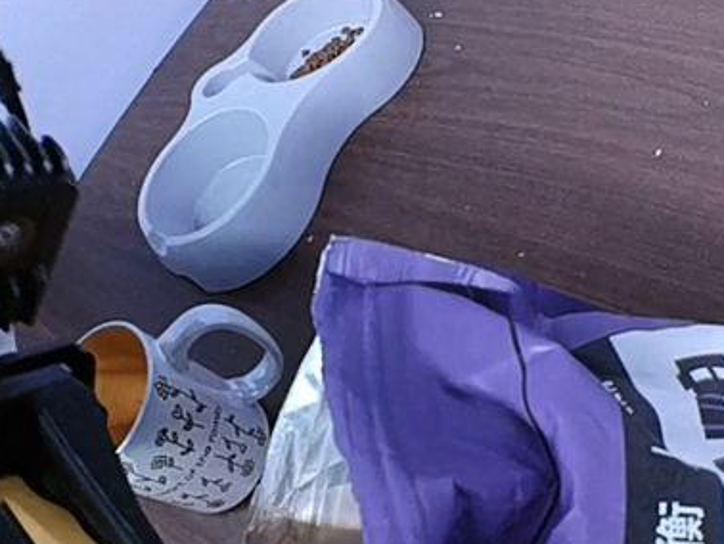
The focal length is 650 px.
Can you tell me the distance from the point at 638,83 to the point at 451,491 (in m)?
0.403

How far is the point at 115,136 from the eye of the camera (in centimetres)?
69.8

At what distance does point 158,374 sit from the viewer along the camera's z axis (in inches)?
12.62

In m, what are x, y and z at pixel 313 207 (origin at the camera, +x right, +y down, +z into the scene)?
(-0.037, -0.048, 0.488)

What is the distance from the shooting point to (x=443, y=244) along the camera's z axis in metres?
0.423

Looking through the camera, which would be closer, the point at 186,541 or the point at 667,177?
the point at 667,177

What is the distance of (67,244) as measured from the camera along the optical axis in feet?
2.095

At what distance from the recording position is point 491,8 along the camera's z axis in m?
0.520

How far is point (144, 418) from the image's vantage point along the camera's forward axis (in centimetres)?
30.6

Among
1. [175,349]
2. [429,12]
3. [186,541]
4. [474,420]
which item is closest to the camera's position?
[474,420]

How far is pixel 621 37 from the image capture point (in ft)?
1.443

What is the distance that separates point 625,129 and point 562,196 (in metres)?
0.067

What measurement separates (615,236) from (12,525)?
0.344m

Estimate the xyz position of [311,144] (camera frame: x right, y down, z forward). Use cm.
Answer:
(-3.9, -9.7, 48.9)

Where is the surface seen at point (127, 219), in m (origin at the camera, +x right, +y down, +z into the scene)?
(-0.228, -0.053, 0.605)

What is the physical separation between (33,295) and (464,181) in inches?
13.08

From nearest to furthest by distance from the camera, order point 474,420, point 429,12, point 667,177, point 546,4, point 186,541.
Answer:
point 474,420 < point 667,177 < point 186,541 < point 546,4 < point 429,12

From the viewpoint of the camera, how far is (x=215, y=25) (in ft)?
2.368

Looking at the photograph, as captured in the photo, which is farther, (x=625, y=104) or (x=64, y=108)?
(x=64, y=108)

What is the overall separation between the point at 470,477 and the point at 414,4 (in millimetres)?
547

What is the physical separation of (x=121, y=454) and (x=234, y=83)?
345mm

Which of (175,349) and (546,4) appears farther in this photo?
(546,4)

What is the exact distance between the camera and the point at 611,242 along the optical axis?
1.207 feet
